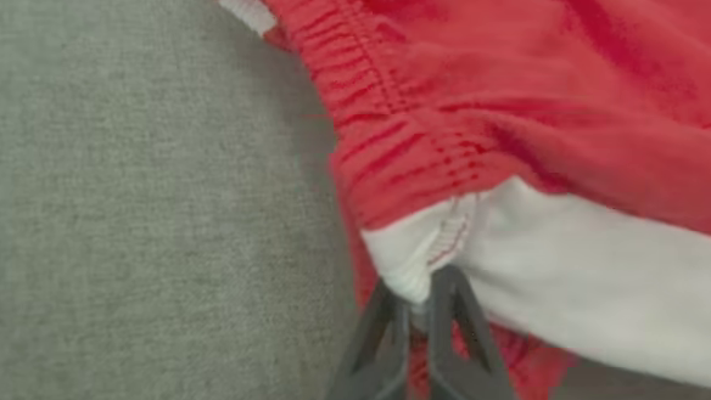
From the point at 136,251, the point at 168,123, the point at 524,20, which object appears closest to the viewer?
the point at 136,251

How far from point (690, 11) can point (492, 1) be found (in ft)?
0.348

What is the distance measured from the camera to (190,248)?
0.125 meters

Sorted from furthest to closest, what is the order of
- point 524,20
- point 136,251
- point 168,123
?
point 524,20 > point 168,123 > point 136,251

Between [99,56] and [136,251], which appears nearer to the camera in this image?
[136,251]

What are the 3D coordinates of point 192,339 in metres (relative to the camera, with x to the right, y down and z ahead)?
(-0.030, 0.026, 0.113)

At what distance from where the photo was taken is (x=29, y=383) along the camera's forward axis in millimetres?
104

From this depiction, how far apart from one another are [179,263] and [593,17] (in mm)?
158

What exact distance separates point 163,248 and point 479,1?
114 mm

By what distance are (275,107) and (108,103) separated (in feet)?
0.126

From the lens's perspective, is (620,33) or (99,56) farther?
(620,33)

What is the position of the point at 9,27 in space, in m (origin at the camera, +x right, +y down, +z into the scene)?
(-0.085, -0.043, 0.154)

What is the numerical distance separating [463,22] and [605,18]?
62mm

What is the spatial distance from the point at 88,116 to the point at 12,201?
0.027 metres

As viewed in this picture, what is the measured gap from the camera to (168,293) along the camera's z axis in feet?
0.387

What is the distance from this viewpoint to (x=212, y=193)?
134 millimetres

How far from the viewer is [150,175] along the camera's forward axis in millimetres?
134

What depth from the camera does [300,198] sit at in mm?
138

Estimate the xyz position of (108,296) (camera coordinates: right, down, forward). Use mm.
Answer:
(-46, 18, 115)

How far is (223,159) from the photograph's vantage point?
0.140 meters

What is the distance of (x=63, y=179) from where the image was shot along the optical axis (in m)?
0.129

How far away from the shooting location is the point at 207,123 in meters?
0.146
